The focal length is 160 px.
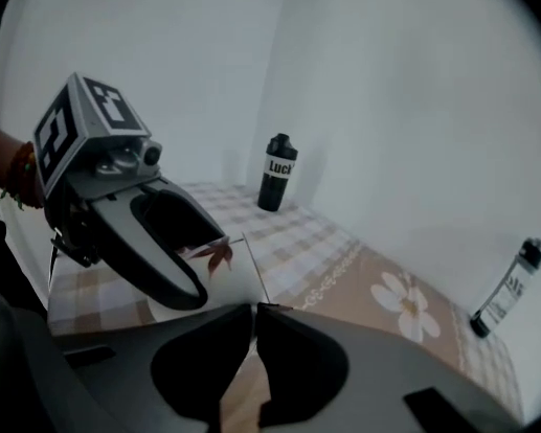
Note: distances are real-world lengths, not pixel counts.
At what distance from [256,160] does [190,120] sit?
32.2cm

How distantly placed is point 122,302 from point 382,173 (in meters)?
0.593

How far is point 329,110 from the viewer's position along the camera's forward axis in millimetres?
456

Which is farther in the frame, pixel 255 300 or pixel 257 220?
pixel 257 220

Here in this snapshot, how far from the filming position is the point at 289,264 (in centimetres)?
27.1

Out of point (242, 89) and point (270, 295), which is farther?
point (242, 89)

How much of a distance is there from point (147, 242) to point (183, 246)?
0.295 ft

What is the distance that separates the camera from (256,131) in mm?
667

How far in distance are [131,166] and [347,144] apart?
523mm

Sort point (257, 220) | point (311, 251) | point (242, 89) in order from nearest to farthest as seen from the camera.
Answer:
1. point (311, 251)
2. point (257, 220)
3. point (242, 89)

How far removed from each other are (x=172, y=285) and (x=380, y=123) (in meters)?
0.559

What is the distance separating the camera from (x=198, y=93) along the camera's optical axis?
446mm

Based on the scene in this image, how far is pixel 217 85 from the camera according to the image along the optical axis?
1.552 feet

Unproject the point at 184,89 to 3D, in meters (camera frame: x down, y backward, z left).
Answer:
(-0.440, -0.409, 0.278)

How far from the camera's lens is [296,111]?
0.529 m

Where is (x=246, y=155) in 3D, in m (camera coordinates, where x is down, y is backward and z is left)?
(-0.287, -0.706, 0.109)

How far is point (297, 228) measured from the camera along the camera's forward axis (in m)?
0.413

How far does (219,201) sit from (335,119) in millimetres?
446

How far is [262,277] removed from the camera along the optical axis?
22.3cm

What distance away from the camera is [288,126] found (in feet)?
1.847

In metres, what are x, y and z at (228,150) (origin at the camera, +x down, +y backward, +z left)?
(-0.286, -0.632, 0.174)

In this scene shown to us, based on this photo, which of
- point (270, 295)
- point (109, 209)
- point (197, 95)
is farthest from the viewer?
point (197, 95)

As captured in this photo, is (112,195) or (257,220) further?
(257,220)
